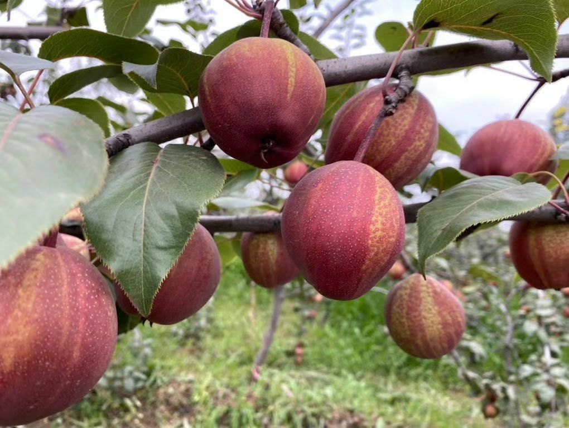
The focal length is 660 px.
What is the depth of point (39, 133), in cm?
28.8
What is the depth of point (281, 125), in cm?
36.4
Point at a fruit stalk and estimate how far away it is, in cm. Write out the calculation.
Location: (387, 109)
Endpoints: (356, 161), (409, 73)
Span in pixels = sqrt((409 - 356)**2 + (161 - 73)**2) = 103 px
Physical span ~ 6.1 cm
Depth = focal length * physical span / span in pixels = 660 * 6.1 / 103 = 39.1 cm
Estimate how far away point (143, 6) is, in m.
0.50
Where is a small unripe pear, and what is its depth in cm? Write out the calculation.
Location: (424, 317)
Endpoints: (397, 284), (451, 350)
Span in pixels = sqrt((451 - 397)**2 + (350 - 284)**2) = 85 px
Physical span ~ 7.3 cm
Depth = focal length * physical span / span in pixels = 660 * 7.3 / 85 = 56.7 cm
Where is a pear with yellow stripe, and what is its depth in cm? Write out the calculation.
Location: (343, 228)
Endpoints: (341, 300), (346, 161)
Span in pixels = sqrt((346 - 341)**2 + (300 - 161)**2) = 139 px
Physical span ~ 7.5 cm
Depth = focal length * physical span / span in pixels = 660 * 7.5 / 139 = 35.6 cm
